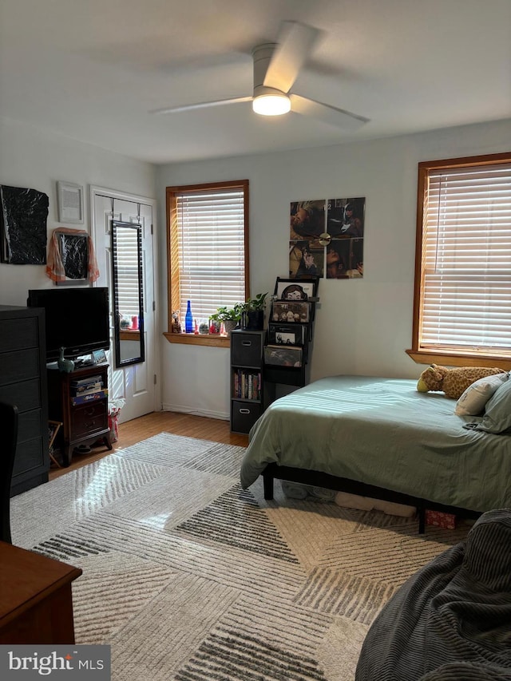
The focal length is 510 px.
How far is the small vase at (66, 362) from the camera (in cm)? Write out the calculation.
Opposite edges: (62, 347), (62, 371)
Physical size ≈ 18.9 cm
Size in the image = 371 − 347 = 24 px
Depth = focal length × physical size / size in the image = 510 × 18.9 / 24 = 401.6 cm
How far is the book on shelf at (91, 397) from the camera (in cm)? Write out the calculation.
Opposite edges: (71, 401), (107, 392)
Physical size ≈ 29.5 cm
Size in the image = √((107 − 71)² + (401 − 392)²) = 37 px
Depth = focal length × physical size / size in the image = 510 × 29.5 / 37 = 406.6 cm
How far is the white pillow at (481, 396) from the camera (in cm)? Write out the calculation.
Opposite edges: (454, 413), (509, 373)
Physical size ≈ 40.8 cm
Size in the image = √((509 − 454)² + (413 − 373)²) = 68 px
Depth = focal length × physical size / size in the image = 510 × 40.8 / 68 = 306.0 cm
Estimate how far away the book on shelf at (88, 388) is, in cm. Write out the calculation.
Opposite edges: (71, 389), (102, 385)
Physical size ≈ 24.2 cm
Size in the image = √((102 − 71)² + (389 − 385)²) = 31 px
Depth = focal length × physical size / size in the image = 510 × 24.2 / 31 = 398.1 cm
